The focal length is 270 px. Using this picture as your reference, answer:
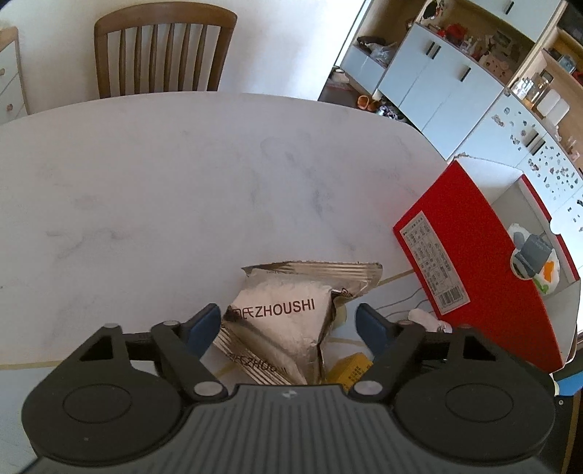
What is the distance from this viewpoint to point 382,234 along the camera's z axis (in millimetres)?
273

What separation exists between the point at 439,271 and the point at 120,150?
338 millimetres

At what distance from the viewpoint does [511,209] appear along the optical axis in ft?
1.154

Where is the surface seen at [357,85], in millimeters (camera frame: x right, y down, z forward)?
(676, -1576, 2306)

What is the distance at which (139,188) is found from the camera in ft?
0.700

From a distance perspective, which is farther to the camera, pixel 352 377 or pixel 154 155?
pixel 154 155

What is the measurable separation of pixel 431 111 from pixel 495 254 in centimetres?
209.6

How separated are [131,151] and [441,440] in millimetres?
300

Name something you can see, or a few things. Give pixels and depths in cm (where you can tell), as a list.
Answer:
- white marbled table [182, 190]: 22.7 cm
- brown wooden slat-back chair [164, 13]
- white barcode label [435, 263]: 23.7 cm

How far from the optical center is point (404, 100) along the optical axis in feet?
6.286

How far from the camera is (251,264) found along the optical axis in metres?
0.210

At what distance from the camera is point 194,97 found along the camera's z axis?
306 millimetres

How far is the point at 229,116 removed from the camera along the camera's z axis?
0.303 m

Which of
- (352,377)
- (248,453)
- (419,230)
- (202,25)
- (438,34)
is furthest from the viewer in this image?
(438,34)

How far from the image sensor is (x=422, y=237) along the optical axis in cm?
24.7

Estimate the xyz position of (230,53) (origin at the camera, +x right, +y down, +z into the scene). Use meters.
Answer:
(-0.214, -0.711, 0.814)

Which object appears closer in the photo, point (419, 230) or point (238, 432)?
point (238, 432)

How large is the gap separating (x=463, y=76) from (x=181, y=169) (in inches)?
83.67
